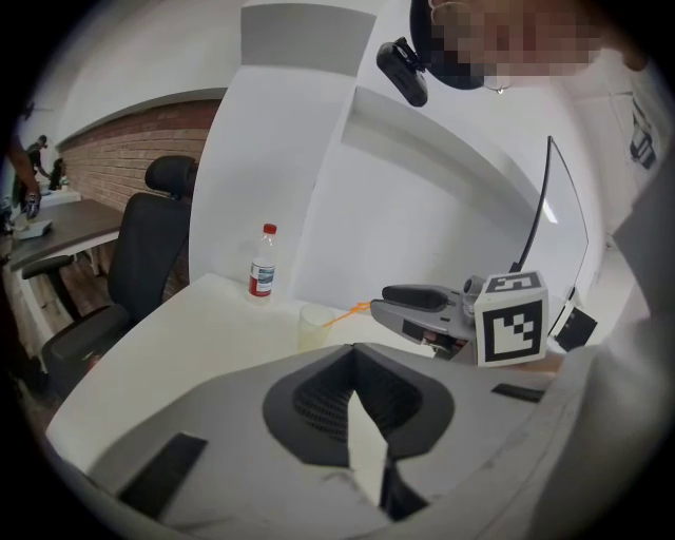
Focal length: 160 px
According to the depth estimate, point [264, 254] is 362 millimeters from the camera.
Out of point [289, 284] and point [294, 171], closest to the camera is point [294, 171].
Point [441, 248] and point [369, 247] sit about 323 millimeters from each other.
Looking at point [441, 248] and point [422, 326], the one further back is point [441, 248].
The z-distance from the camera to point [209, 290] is 342 millimeters.
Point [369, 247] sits 599 millimeters from the camera.
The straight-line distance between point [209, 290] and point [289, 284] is 220 millimeters.
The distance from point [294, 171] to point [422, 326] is 409 millimeters.
